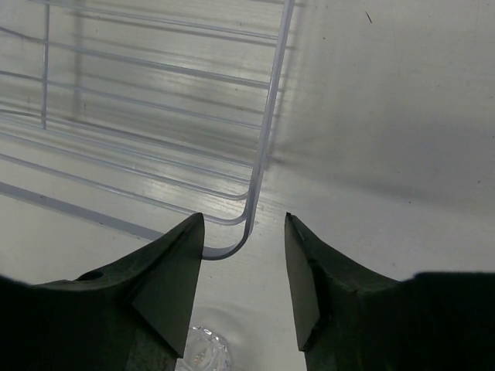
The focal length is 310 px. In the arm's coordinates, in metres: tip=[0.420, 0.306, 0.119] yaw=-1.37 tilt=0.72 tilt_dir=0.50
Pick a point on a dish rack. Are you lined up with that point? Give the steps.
Dish rack: pixel (100, 144)
Where the gripper would land if lowered straight down: (280, 182)
Gap right in the image ≈ -0.168 m
Gap up in the image ≈ 0.029 m
Image right, in the arm's axes = (cos(yaw), sin(yaw)) = (cos(-1.37), sin(-1.37)) = (0.199, -0.980)
Image up, in the arm's axes = (-sin(yaw), cos(yaw)) = (0.980, 0.199)
Move = gap right × image right + gap up × image up = -0.168 × (0.199, -0.980) + 0.029 × (0.980, 0.199) = (-0.005, 0.170) m
Goal = tip + move = (0.420, 0.306) + (-0.005, 0.170) = (0.415, 0.476) m
Distance to move = √((-0.005)² + 0.170²) = 0.170 m
Lined up (within 0.02 m)? 0.170 ≥ 0.02, so no
